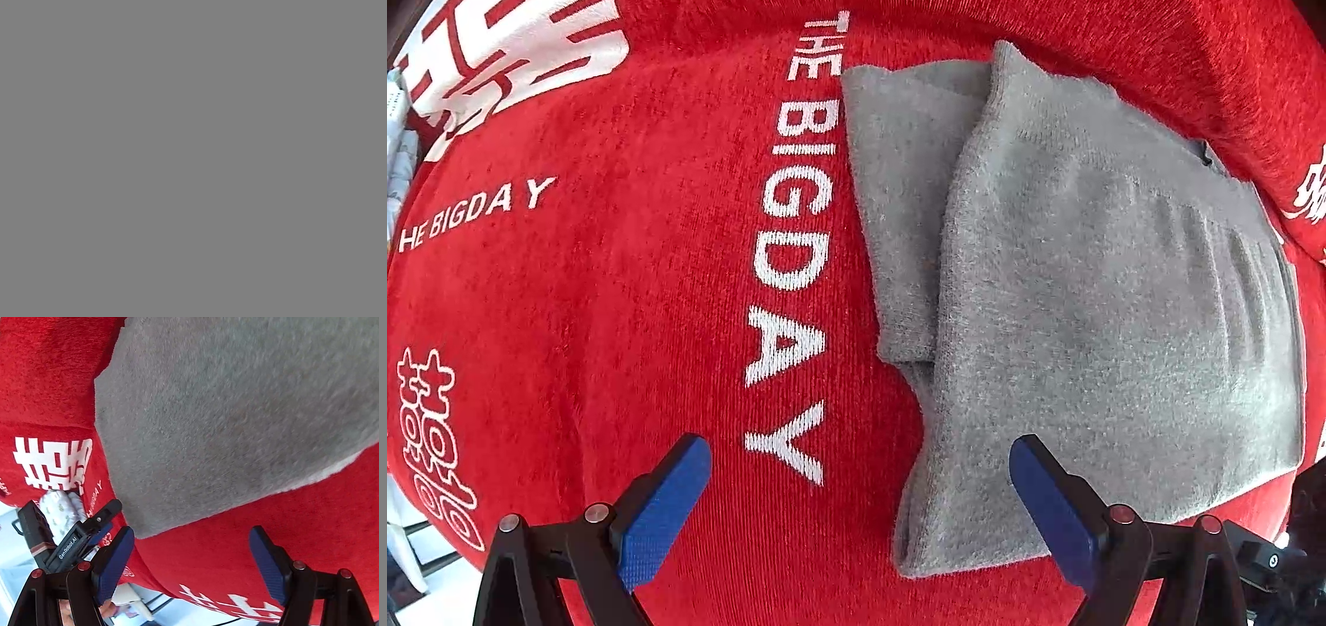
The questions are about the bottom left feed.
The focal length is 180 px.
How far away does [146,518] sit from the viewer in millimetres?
216

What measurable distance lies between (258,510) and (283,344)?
0.368 feet

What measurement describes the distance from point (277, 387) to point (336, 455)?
46 mm

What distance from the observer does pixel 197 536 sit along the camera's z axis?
0.189 meters

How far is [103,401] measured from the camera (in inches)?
9.69

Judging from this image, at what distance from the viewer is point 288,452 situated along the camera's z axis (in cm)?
8.7

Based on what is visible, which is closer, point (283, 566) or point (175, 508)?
point (283, 566)

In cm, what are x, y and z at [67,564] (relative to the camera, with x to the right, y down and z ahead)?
(-14.3, 10.6, 15.5)

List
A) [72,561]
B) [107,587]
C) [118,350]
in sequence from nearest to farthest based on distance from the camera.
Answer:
[107,587] → [72,561] → [118,350]

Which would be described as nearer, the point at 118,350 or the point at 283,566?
the point at 283,566

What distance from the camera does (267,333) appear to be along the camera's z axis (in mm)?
72

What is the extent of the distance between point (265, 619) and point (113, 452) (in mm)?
319

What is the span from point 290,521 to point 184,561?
164 mm

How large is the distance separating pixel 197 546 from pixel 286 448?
150 mm

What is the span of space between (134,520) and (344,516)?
236mm

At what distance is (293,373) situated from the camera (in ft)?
0.237

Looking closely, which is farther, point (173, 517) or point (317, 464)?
point (173, 517)

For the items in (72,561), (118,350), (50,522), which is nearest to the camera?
(72,561)

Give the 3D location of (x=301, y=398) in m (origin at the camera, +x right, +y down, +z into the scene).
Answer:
(0.056, -0.037, 0.074)

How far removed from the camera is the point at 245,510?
0.442 ft

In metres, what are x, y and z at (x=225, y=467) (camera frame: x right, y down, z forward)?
(0.024, -0.003, 0.121)

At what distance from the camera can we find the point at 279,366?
0.076 m

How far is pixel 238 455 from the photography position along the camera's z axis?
0.112 m
